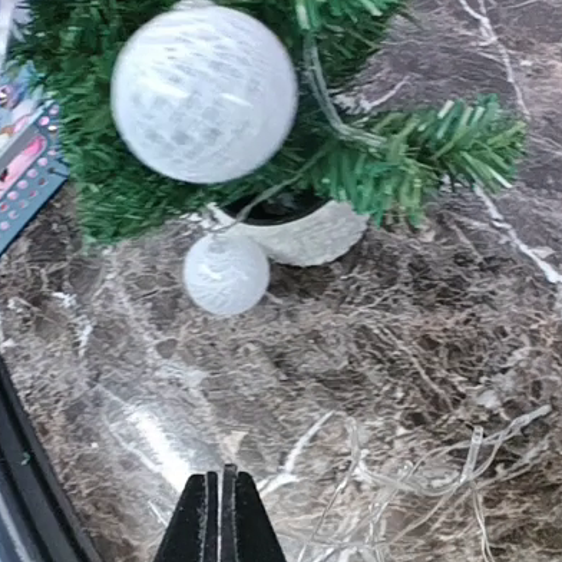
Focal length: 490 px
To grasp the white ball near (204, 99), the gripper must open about 5.1 cm.
